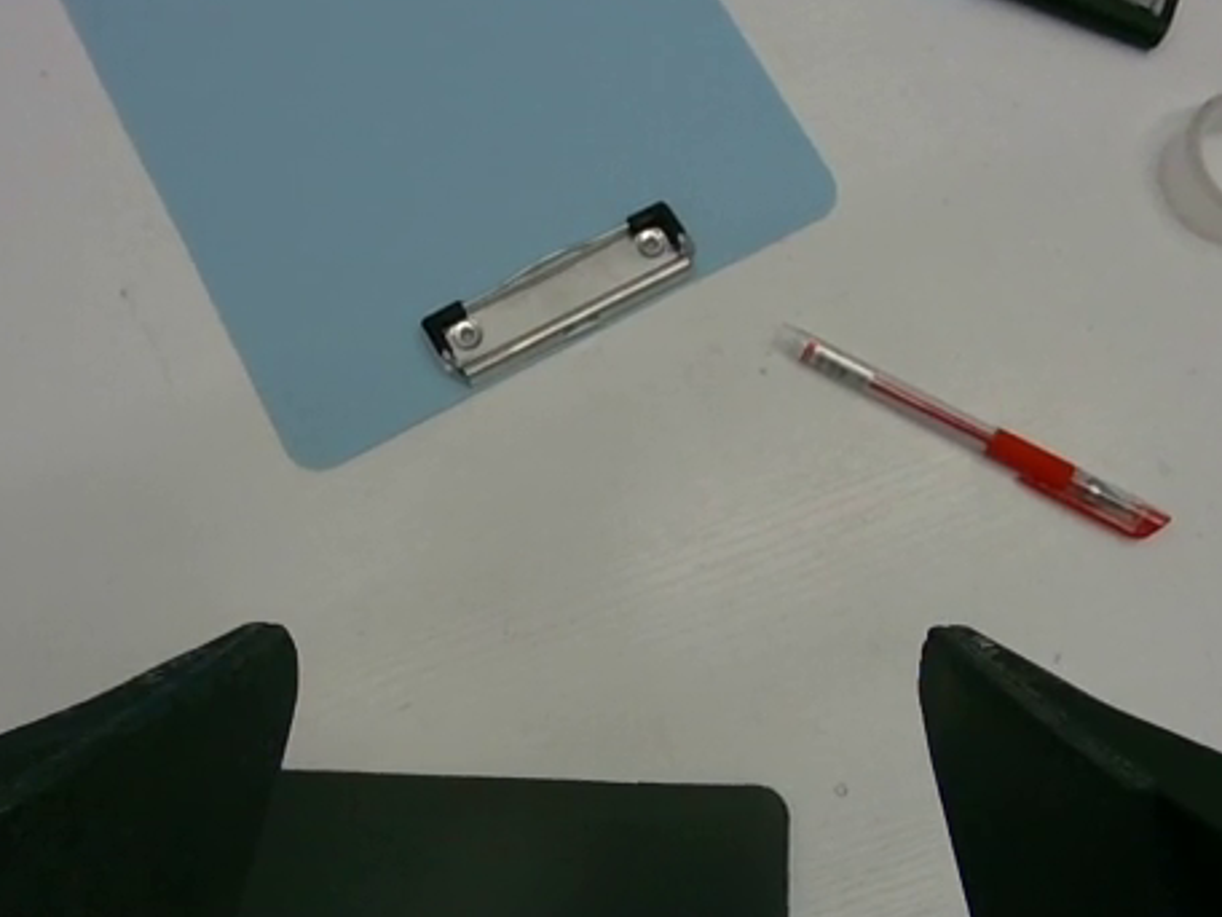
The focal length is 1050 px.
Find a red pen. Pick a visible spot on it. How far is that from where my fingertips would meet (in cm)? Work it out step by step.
Where the fingertips would meet: at (604, 648), depth ≈ 14.9 cm
Red pen: at (1041, 467), depth ≈ 35.6 cm
Ahead = object depth - fingertip depth = 35.6 - 14.9 = 20.7 cm
Right of the fingertips ≈ 14.1 cm
Down from the fingertips ≈ -3.9 cm
Straight-line distance = sqrt(ahead^2 + right^2 + down^2) = sqrt(20.7^2 + 14.1^2 + (-3.9)^2) = 25.3 cm
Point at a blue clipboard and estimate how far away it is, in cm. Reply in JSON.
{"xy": [389, 89], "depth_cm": 38.3}
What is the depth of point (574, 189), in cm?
37.7
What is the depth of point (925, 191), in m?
0.381
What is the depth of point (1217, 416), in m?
0.367
